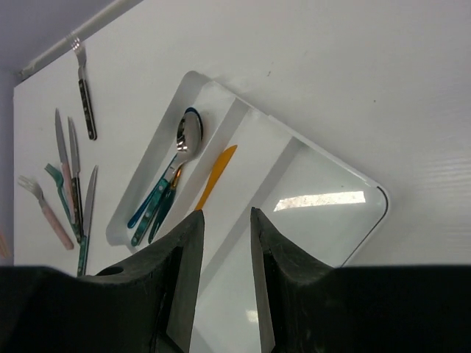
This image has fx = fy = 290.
How far are the pincers' tips from the orange knife at column 224, row 157? Reply in plain English.
20.0cm in a straight line.
Which way is the teal handle at column 154, row 202 from the fingertips, left or right, and how far? Reply in plain English.
10.3cm left to line up with the teal handle at column 154, row 202.
